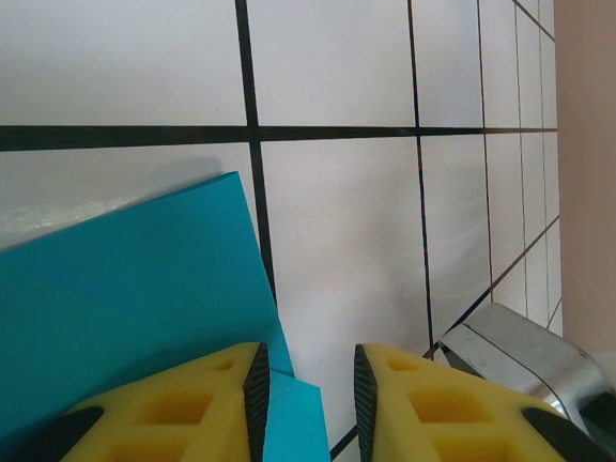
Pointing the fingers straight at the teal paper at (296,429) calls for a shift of 4 mm left and 33 mm down.
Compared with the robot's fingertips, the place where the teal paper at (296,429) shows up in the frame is lower.
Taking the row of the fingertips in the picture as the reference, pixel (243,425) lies below it.
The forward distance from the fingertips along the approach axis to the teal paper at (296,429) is 7 mm.
